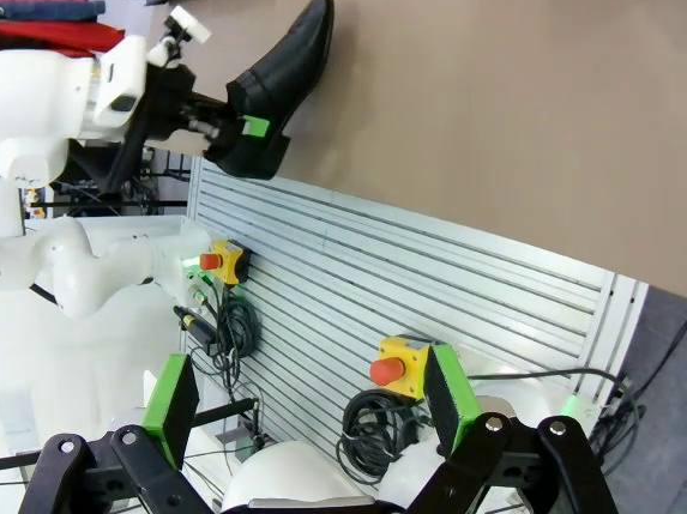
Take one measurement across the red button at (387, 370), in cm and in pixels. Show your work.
Real size ≈ 4.8 cm
Opposite edges: (370, 375), (403, 367)
Apparent size = √((403 − 370)² + (375 − 367)²) = 34 px
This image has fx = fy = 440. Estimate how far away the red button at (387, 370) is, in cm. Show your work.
Distance from the camera = focal length × real size ÷ apparent size = 440 × 4.8 ÷ 34 = 62.1 cm
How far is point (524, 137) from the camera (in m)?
0.390
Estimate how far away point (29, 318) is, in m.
1.717
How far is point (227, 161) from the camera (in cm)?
55.7
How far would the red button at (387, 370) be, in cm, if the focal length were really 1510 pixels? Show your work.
Distance from the camera = focal length × real size ÷ apparent size = 1510 × 4.8 ÷ 34 = 213.2 cm
